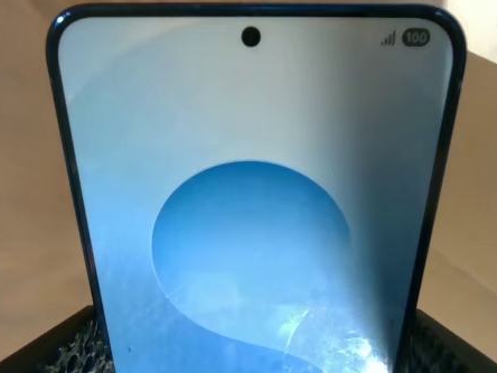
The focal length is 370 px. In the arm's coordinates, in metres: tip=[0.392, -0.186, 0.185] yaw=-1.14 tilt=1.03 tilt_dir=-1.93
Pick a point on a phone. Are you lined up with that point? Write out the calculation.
Phone: at (255, 115)
Where the gripper would land if lowered vertically: (253, 327)
Gap right in the picture ≈ 0.025 m
Gap up in the picture ≈ 0.043 m
Picture right, in the arm's axes = (cos(yaw), sin(yaw)) = (cos(-1.14), sin(-1.14)) = (0.418, -0.909)
Picture up, in the arm's axes = (-sin(yaw), cos(yaw)) = (0.909, 0.418)
Move = gap right · picture right + gap up · picture up = 0.025 · (0.418, -0.909) + 0.043 · (0.909, 0.418) = (0.050, -0.005) m
Goal = tip + move = (0.392, -0.186) + (0.050, -0.005) = (0.442, -0.191) m
Distance to move = √(0.050² + (-0.005)²) = 0.050 m
Lined up (within 0.02 m)? 0.050 ≥ 0.02, so no
